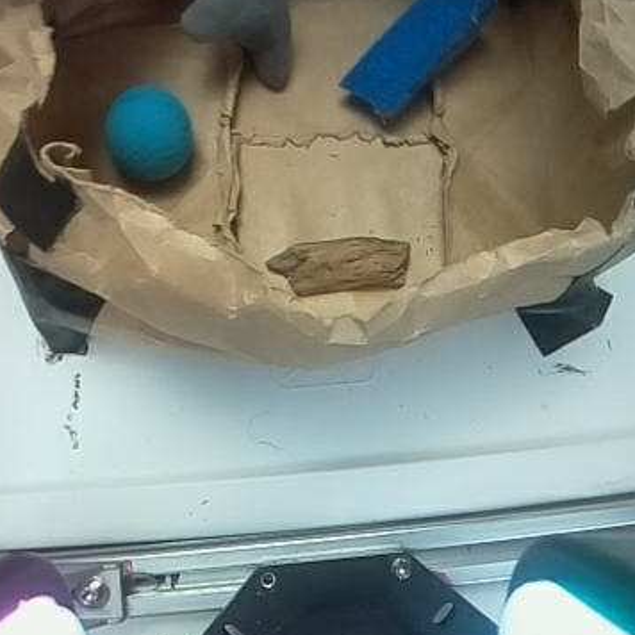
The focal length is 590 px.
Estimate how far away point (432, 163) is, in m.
0.29
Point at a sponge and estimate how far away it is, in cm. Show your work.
Pixel: (443, 20)
Endpoints: (398, 22), (444, 66)
Apparent size = √((444 - 398)² + (66 - 22)²) = 64 px
Real size ≈ 2.9 cm
Distance = focal length · real size / apparent size = 590 · 2.9 / 64 = 26.7 cm
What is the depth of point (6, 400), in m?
0.28
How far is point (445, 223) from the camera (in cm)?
28.4
